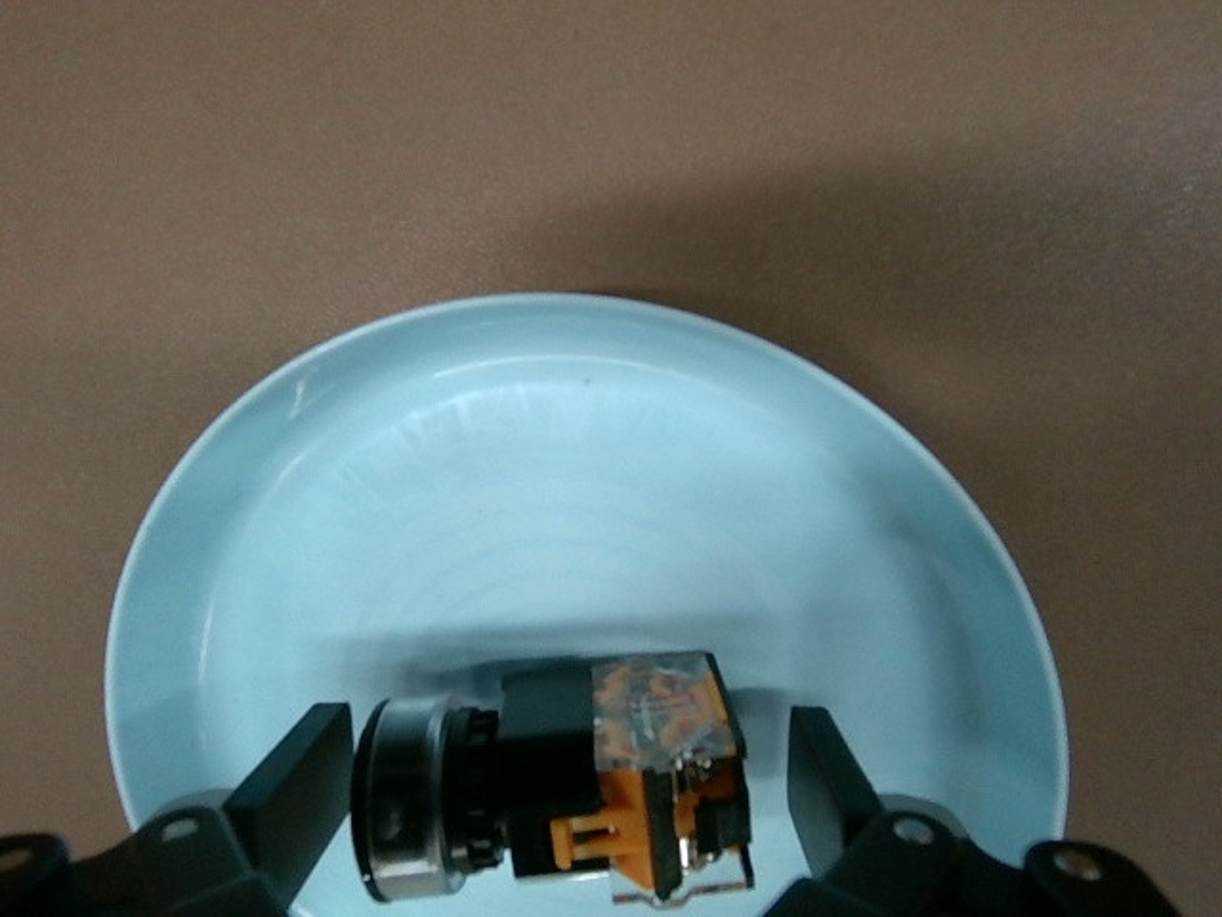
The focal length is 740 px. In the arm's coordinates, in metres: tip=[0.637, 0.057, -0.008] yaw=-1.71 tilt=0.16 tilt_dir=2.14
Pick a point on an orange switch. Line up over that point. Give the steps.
Orange switch: at (575, 780)
Going straight down, the gripper lands at: (570, 746)
Gap right in the picture ≈ 0.008 m
Gap up in the picture ≈ 0.017 m (as if seen from straight overhead; perspective puts the point's pixel below the landing spot)
Picture right, in the arm's axes = (cos(yaw), sin(yaw)) = (cos(-1.71), sin(-1.71)) = (-0.139, -0.990)
Picture up, in the arm's axes = (-sin(yaw), cos(yaw)) = (0.990, -0.139)
Move = gap right * picture right + gap up * picture up = 0.008 * (-0.139, -0.990) + 0.017 * (0.990, -0.139) = (0.016, -0.010) m
Target = tip + move = (0.637, 0.057) + (0.016, -0.010) = (0.653, 0.047) m
Distance to move = sqrt(0.016^2 + (-0.010)^2) = 0.019 m
Lined up to begin with (within 0.02 m)? 0.019 < 0.02, so yes
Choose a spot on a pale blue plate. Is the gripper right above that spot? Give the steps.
Pale blue plate: at (575, 440)
Going straight down, the gripper lands at: (570, 746)
Gap right in the picture ≈ 0.005 m
Gap up in the picture ≈ 0.070 m
Picture right, in the arm's axes = (cos(yaw), sin(yaw)) = (cos(-1.71), sin(-1.71)) = (-0.139, -0.990)
Picture up, in the arm's axes = (-sin(yaw), cos(yaw)) = (0.990, -0.139)
Move = gap right * picture right + gap up * picture up = 0.005 * (-0.139, -0.990) + 0.070 * (0.990, -0.139) = (0.069, -0.015) m
Target = tip + move = (0.637, 0.057) + (0.069, -0.015) = (0.706, 0.042) m
Distance to move = sqrt(0.069^2 + (-0.015)^2) = 0.071 m
Lined up (within 0.02 m)? 0.071 >= 0.02, so no
